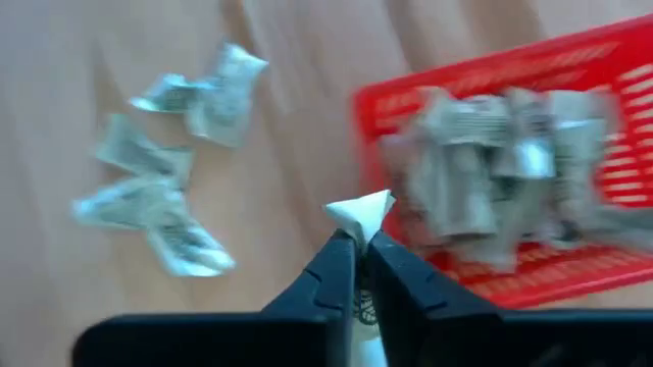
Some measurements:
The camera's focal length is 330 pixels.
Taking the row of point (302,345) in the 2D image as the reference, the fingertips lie above it.
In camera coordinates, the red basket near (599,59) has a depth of 17.0 centimeters.
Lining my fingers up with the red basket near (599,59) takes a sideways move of 12.8 centimeters right.
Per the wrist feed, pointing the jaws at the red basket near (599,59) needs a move up.
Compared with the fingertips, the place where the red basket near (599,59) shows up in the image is higher.
